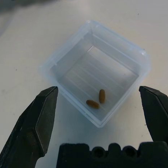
[INFO] the box at pixel column 96, row 69 width: 11 cm
[INFO] further back: the box at pixel column 96, row 69 or the pills at pixel column 93, row 104: the box
[INFO] line length the box at pixel column 96, row 69 to the pills at pixel column 93, row 104: 5 cm
